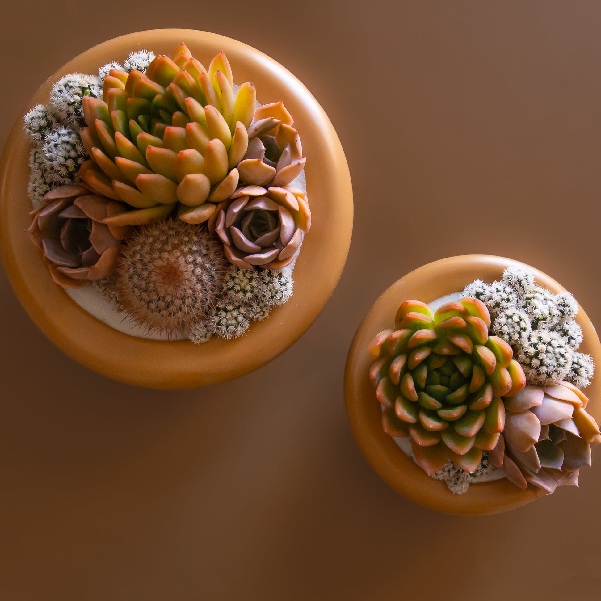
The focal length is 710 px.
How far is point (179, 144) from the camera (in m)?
0.348
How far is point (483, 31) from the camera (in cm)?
52.1
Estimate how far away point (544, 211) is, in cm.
52.2
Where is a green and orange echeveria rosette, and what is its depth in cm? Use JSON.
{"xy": [167, 137], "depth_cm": 34.3}
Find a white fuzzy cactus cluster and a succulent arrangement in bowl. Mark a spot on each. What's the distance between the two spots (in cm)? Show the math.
White fuzzy cactus cluster: at (66, 125), depth ≈ 38.0 cm
Succulent arrangement in bowl: at (168, 192), depth ≈ 35.7 cm
Gap in the image plane ≈ 7.0 cm
Depth gap = 38.0 - 35.7 = 2.3 cm
Distance = √(gap in the image plane² + depth gap²) = √(7.0² + 2.3²) = 7.4 cm
